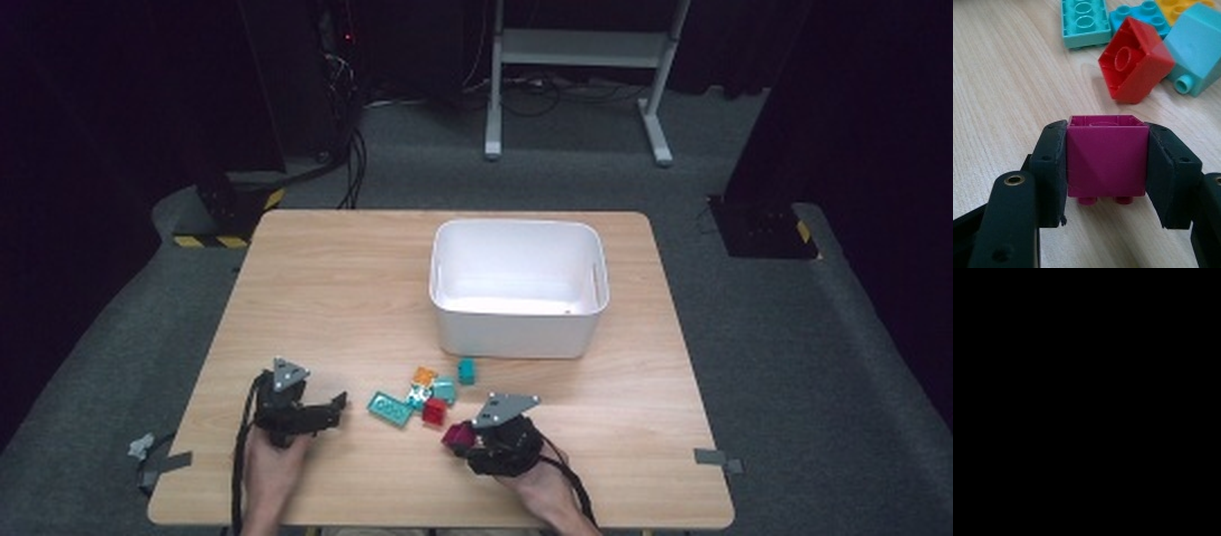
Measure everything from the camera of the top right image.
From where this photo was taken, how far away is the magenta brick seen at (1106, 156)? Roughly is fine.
Roughly 4 inches.
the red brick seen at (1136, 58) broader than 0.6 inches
Yes.
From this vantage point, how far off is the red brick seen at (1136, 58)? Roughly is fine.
Roughly 5 inches.
